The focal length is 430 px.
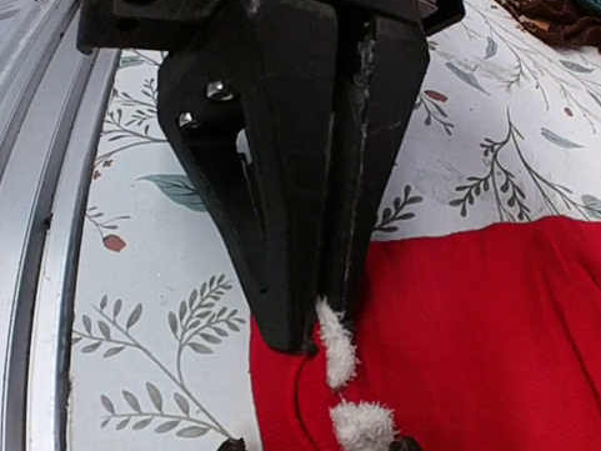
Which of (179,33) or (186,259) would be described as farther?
(186,259)

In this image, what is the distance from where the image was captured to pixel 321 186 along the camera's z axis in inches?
3.43

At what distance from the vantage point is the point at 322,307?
0.099 meters

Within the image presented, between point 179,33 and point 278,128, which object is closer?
point 278,128

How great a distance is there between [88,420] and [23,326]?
0.126ft

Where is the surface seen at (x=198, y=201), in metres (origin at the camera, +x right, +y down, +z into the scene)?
(-0.035, -0.008, 0.143)

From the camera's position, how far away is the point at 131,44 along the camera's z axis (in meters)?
0.104

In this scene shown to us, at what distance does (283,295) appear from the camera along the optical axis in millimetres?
93

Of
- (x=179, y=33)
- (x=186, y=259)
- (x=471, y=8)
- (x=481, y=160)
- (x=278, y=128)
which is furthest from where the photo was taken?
(x=471, y=8)

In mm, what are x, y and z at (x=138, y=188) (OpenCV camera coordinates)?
(-58, -14, 146)

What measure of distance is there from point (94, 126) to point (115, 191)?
42 mm

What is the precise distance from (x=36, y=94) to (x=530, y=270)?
228 mm

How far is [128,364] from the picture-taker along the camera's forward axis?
108mm

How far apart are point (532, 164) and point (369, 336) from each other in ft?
0.390

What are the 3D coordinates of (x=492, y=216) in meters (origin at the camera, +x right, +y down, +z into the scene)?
(0.072, -0.004, 0.149)

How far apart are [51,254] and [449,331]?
128mm

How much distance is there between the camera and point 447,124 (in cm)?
17.9

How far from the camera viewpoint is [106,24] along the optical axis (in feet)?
0.296

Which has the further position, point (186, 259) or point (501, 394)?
point (186, 259)

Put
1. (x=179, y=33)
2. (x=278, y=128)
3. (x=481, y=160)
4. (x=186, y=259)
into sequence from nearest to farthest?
(x=278, y=128) → (x=179, y=33) → (x=186, y=259) → (x=481, y=160)

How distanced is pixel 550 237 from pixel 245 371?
0.365 ft

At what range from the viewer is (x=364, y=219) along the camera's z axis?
0.315 feet

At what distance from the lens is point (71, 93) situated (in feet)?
0.585
